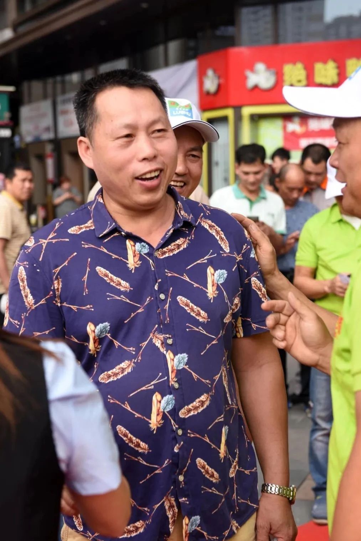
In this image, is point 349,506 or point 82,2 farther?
point 82,2

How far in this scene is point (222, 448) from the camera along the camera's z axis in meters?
2.06

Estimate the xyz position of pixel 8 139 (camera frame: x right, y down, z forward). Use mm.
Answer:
(-3613, -2757, 15164)

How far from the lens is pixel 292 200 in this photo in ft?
21.7

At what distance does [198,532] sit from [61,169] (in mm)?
19137

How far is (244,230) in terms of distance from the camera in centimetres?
231

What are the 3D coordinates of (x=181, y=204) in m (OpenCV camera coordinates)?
(0.00, -0.20, 2.24)

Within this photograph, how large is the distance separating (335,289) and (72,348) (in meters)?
2.43

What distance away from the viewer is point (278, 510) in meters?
2.23

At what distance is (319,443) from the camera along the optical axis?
14.9 ft

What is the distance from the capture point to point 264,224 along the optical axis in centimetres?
551

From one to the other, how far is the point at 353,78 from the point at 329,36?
10880 mm

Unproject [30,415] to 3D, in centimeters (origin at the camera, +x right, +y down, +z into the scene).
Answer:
(-26, 25, 123)

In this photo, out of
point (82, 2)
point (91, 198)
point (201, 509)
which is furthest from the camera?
point (82, 2)

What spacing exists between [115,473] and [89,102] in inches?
48.8

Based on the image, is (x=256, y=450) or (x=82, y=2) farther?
(x=82, y=2)

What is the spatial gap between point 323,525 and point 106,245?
291cm

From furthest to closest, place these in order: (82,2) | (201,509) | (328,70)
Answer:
(82,2), (328,70), (201,509)

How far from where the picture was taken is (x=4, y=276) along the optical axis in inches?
250

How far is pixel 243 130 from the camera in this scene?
1253cm

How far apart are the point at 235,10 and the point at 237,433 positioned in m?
12.0

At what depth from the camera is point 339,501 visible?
1.44 m

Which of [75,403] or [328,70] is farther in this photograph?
[328,70]
